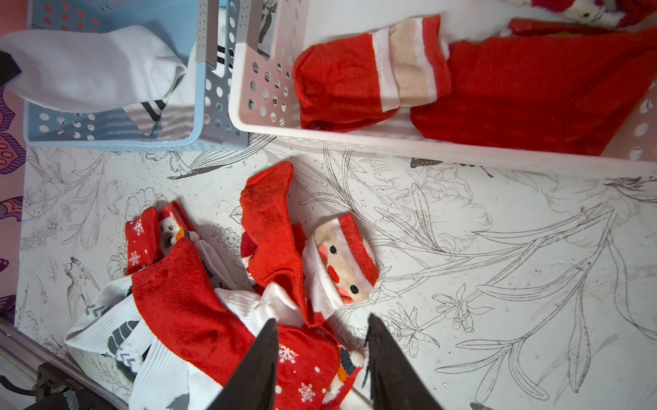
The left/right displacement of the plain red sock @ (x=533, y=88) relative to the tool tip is 153 mm to the right.
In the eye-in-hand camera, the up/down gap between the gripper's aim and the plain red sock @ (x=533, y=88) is 81 mm up.
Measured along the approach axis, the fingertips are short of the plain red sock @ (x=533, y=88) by 123 mm.
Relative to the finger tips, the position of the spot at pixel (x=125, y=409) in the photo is lower.
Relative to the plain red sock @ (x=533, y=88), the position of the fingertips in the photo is lower.
